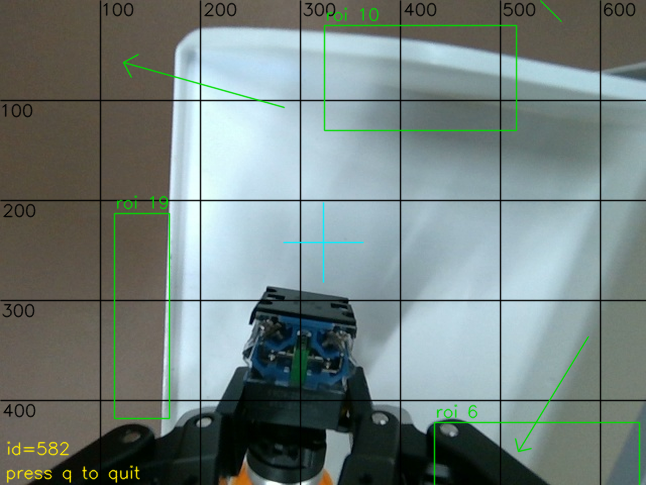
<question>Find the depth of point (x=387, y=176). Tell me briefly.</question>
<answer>Somewhere near 23.6 cm.</answer>
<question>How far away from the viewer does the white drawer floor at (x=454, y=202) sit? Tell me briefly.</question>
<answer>Roughly 23.9 cm.</answer>
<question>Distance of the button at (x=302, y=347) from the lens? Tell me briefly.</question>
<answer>The depth is 13.1 cm.</answer>
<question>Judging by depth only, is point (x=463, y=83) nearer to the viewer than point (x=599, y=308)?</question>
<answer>Yep</answer>
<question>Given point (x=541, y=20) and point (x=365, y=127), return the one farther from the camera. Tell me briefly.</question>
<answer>Point (x=541, y=20), it's more distant.</answer>
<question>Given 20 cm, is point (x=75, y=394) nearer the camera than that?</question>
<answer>Nope</answer>
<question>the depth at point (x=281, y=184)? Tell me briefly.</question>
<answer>Depth: 23.5 cm.</answer>
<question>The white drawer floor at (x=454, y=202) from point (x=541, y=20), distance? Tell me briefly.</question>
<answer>Best guess: 23.3 cm.</answer>
